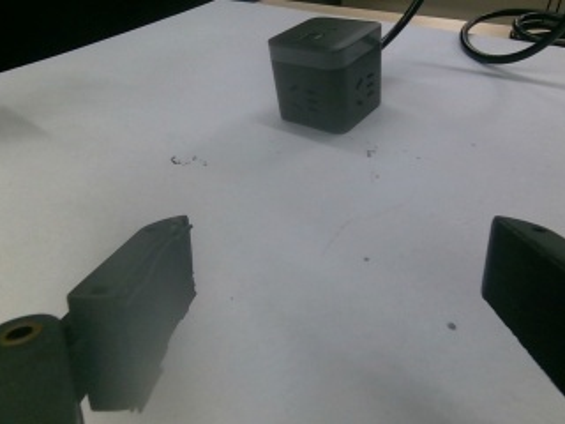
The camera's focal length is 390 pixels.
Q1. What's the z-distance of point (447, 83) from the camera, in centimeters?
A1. ~29.4cm

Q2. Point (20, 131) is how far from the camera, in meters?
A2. ~0.338m

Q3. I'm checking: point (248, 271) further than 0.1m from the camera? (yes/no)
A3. yes

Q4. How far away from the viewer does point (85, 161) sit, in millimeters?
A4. ~283mm

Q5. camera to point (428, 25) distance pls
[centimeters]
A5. ~45.9cm

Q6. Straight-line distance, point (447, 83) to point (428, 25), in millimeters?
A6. ~214mm

